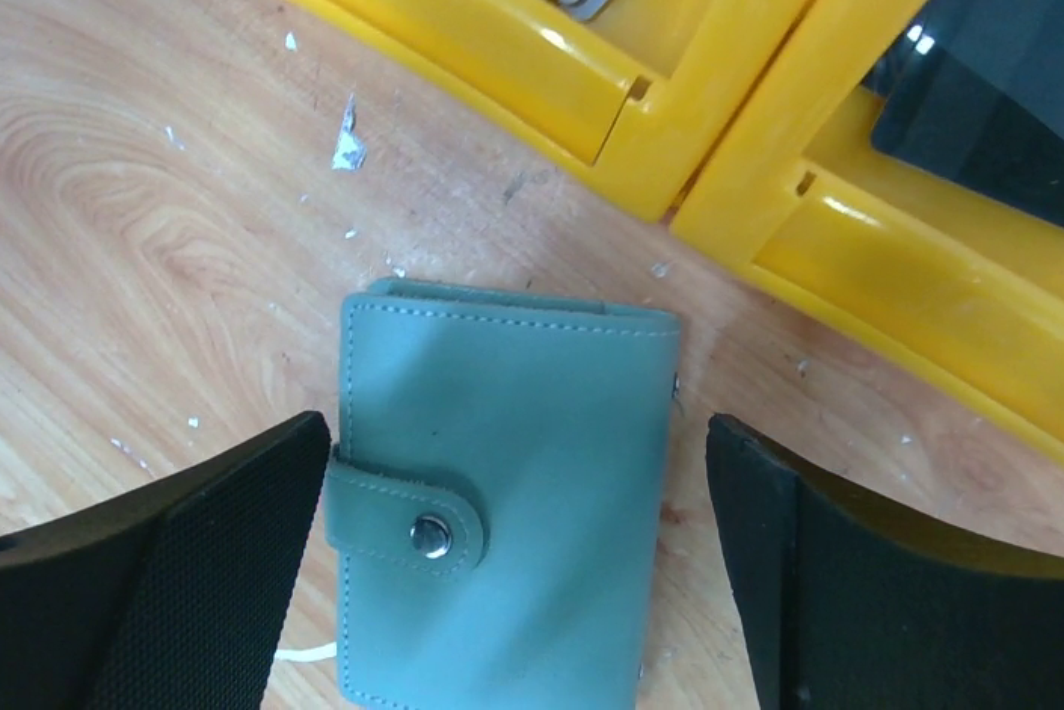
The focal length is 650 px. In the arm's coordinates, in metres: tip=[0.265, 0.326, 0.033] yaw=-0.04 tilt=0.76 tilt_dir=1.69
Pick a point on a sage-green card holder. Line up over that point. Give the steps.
Sage-green card holder: pixel (512, 438)
Going straight down, the gripper lands at: (515, 428)
Error right in the picture ≈ 0.001 m
Error up in the picture ≈ 0.000 m
Picture right, in the arm's axes = (cos(yaw), sin(yaw)) = (cos(-0.04), sin(-0.04)) = (0.999, -0.040)
Picture up, in the arm's axes = (-sin(yaw), cos(yaw)) = (0.040, 0.999)
Move = error right · picture right + error up · picture up = 0.001 · (0.999, -0.040) + 0.000 · (0.040, 0.999) = (0.001, 0.000) m
New position = tip + move = (0.265, 0.326) + (0.001, 0.000) = (0.266, 0.326) m
Length of the move = √(0.001² + 0.000²) = 0.001 m
Already lined up (within 0.02 m)? 0.001 < 0.02, so yes
